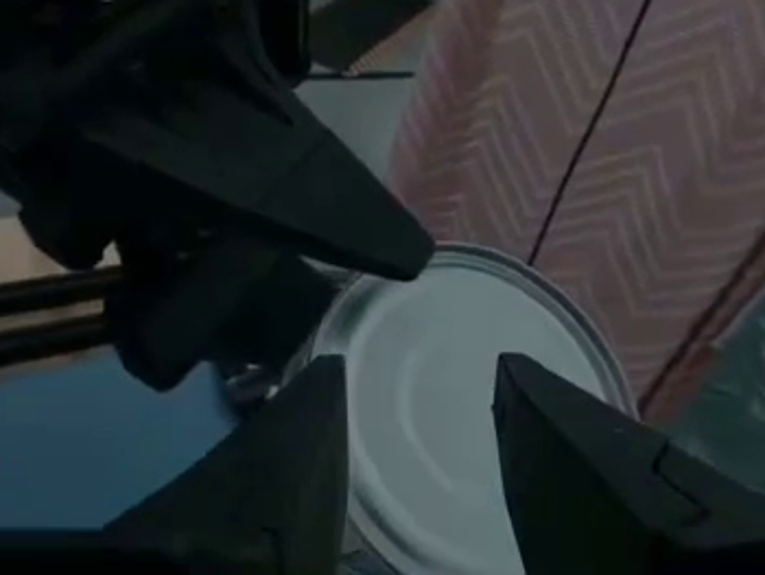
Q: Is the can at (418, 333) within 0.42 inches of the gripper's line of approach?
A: No
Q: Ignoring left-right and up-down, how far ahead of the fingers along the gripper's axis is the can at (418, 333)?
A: 0.065 metres forward.
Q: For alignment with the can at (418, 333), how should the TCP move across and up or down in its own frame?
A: 0.006 metres right, 0.025 metres down.
